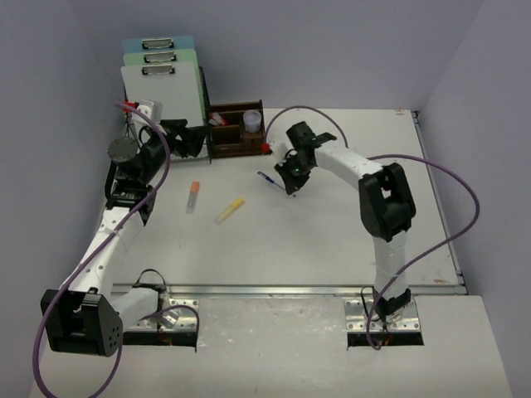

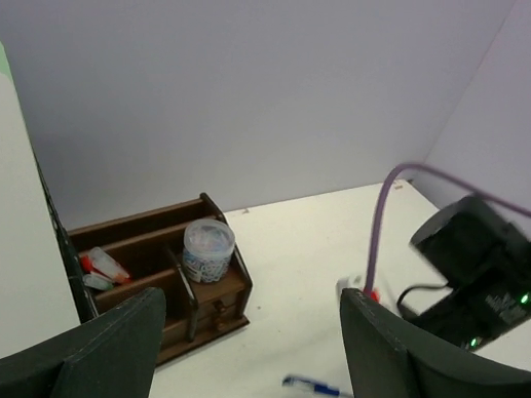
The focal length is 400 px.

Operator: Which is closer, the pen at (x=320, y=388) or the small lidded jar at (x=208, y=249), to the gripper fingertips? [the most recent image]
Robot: the small lidded jar
